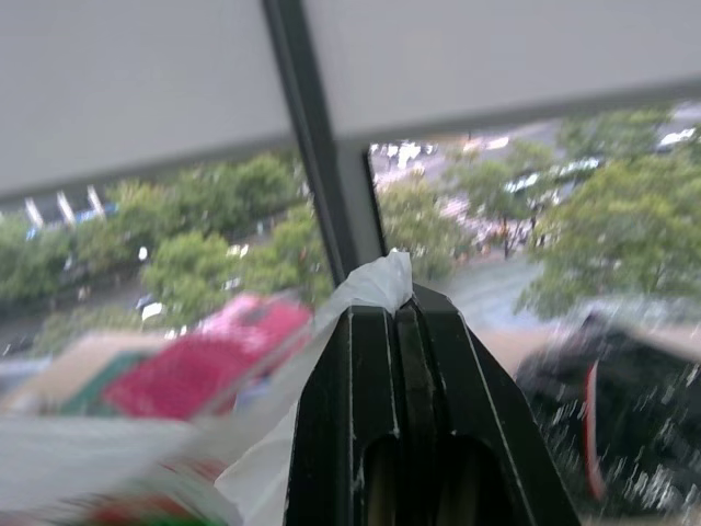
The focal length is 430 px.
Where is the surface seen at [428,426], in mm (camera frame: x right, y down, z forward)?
(12, 24, 63)

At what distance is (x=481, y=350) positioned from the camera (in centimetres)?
7.1

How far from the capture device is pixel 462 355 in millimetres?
69

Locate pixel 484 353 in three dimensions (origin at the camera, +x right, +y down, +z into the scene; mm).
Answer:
(23, 15, 71)

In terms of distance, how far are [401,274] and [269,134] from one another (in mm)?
654

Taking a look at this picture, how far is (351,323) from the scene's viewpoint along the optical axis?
7.8cm

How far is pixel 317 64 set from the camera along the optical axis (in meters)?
0.65

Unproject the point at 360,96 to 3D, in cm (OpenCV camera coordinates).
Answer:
(2.4, -24.9, 64.8)

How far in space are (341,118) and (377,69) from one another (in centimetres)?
9.8

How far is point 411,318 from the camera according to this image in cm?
8.1

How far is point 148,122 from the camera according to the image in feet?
2.30

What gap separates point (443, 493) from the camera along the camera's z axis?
0.06 metres

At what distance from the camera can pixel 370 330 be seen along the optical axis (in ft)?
0.25

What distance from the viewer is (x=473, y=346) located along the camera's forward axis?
0.235 feet
